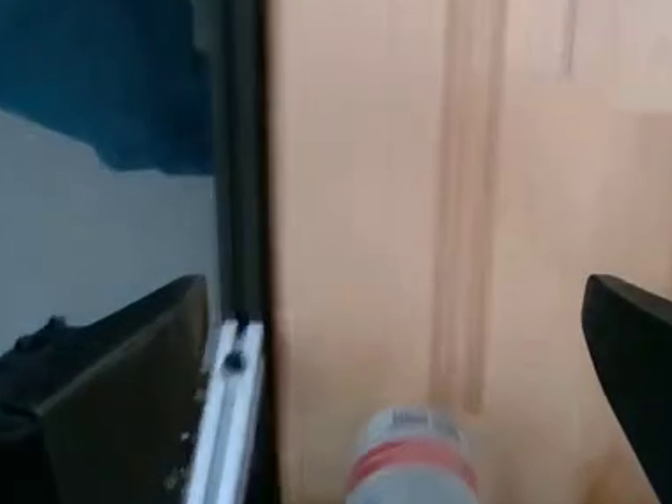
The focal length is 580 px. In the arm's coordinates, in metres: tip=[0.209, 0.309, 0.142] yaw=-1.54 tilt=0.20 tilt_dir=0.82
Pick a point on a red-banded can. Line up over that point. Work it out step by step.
Red-banded can: at (397, 462)
Going straight down, the gripper lands at: (424, 175)
Error right in the image ≈ -0.007 m
Error up in the image ≈ -0.106 m
Image right, in the arm's axes = (cos(yaw), sin(yaw)) = (cos(-1.54), sin(-1.54)) = (0.031, -1.000)
Image up, in the arm's axes = (-sin(yaw), cos(yaw)) = (1.000, 0.031)
Move = error right · image right + error up · image up = -0.007 · (0.031, -1.000) + (-0.106) · (1.000, 0.031) = (-0.106, 0.004) m
New position = tip + move = (0.209, 0.309) + (-0.106, 0.004) = (0.103, 0.313) m
Distance to move = √((-0.106)² + 0.004²) = 0.106 m
Lined up already (within 0.02 m)? 0.106 ≥ 0.02, so no
